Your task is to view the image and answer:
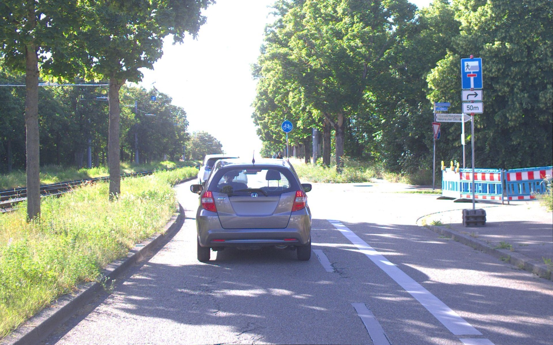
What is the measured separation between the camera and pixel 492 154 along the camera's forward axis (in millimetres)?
42771

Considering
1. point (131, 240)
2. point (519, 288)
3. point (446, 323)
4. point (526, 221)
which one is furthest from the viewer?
point (526, 221)

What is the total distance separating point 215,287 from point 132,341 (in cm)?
348

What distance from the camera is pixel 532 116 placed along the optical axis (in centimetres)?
4237

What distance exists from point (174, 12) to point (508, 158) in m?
20.1

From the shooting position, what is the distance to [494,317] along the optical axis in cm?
984

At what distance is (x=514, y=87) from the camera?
41.7m

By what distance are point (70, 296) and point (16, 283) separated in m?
0.60

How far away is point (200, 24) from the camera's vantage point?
27.9 metres

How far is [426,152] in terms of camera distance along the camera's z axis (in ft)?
165

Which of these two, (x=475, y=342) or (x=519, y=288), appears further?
(x=519, y=288)

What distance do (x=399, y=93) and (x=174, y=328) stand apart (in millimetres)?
52751

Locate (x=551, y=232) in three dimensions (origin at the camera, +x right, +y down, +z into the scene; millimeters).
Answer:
(5236, 1186, 18625)

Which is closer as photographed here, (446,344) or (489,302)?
(446,344)

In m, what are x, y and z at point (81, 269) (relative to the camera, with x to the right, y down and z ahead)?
(-2.03, 1.05, 10.33)

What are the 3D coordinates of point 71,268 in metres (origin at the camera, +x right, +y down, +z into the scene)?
(-2.20, 1.07, 10.72)

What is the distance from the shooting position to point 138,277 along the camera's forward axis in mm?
12703

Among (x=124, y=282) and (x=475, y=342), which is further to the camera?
(x=124, y=282)

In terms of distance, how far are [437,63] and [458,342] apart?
132 ft

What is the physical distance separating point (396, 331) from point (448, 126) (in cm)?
3391

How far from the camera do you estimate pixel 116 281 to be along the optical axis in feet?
36.1

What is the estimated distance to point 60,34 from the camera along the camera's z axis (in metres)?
15.6

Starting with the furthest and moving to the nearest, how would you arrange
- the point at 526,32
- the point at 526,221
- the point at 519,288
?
1. the point at 526,32
2. the point at 526,221
3. the point at 519,288
